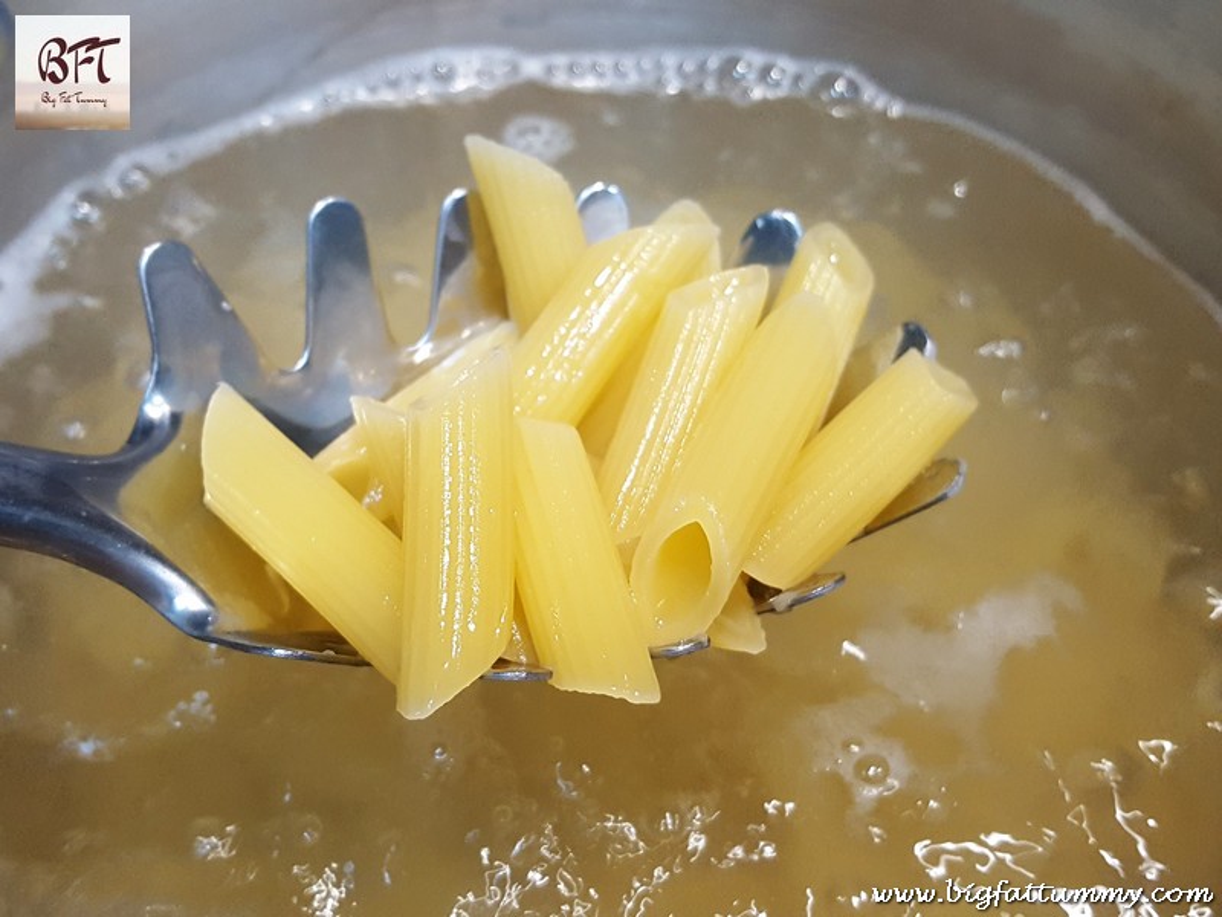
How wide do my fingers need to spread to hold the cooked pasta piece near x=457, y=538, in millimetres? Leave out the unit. 14
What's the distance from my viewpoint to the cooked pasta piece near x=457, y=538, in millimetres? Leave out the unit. 206
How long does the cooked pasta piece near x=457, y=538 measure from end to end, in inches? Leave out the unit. 1.8
